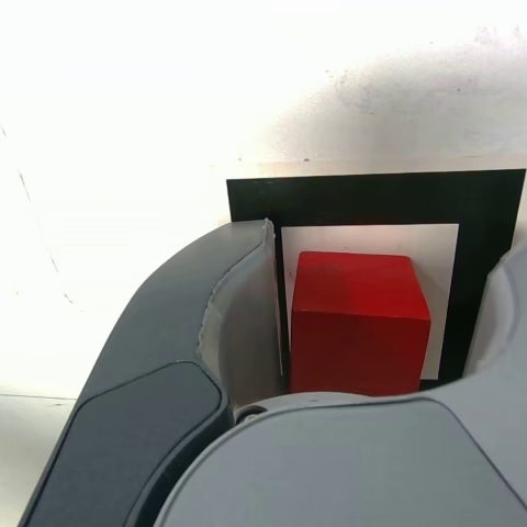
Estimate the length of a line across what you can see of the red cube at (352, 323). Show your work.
Real size ≈ 3.9 cm
Edge pixels: (292, 321), (430, 327)
Size in pixels = √((430 − 292)² + (327 − 321)²) = 138 px
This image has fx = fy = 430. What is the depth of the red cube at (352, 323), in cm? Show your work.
Depth = focal length × real size / size in pixels = 430 × 3.9 / 138 = 12.2 cm
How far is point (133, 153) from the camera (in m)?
0.15
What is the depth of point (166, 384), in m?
0.07
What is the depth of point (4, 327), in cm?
19.8
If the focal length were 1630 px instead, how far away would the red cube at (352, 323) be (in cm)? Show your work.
Depth = focal length × real size / size in pixels = 1630 × 3.9 / 138 = 46.1 cm
